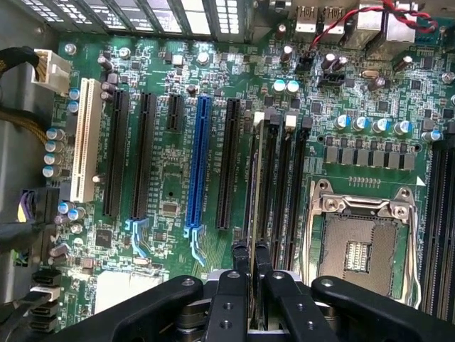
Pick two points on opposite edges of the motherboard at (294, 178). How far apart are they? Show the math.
True size ≈ 27.6 cm
Opposite edges: (48, 181), (430, 177)
Size in the image = √((430 - 48)² + (181 - 177)²) = 382 px
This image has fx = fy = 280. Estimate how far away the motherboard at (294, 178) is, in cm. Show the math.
Depth = focal length × true size / size in the image = 280 × 27.6 / 382 = 20.2 cm
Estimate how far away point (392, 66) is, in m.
0.194
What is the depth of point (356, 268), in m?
0.194
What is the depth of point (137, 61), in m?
0.205
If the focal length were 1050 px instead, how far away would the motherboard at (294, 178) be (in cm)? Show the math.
Depth = focal length × true size / size in the image = 1050 × 27.6 / 382 = 75.9 cm
